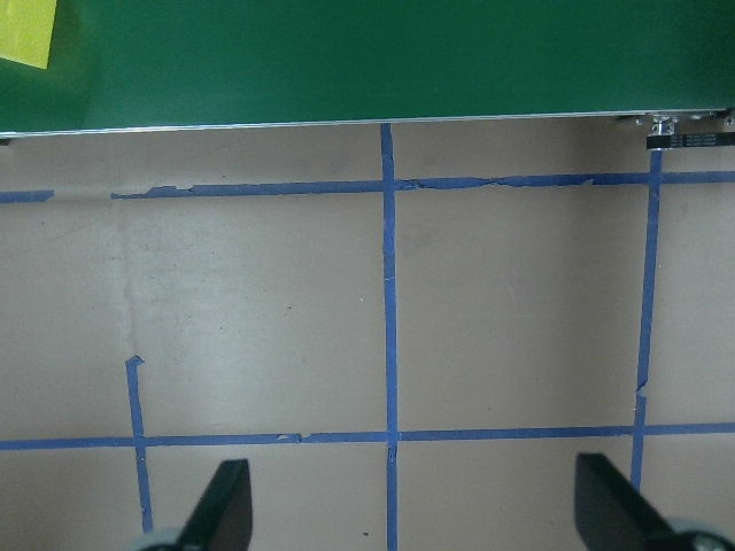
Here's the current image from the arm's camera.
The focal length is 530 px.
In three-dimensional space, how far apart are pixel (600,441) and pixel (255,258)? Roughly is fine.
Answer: 375 millimetres
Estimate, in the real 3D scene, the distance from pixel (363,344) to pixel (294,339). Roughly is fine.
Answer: 65 millimetres
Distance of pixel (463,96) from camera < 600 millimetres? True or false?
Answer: True
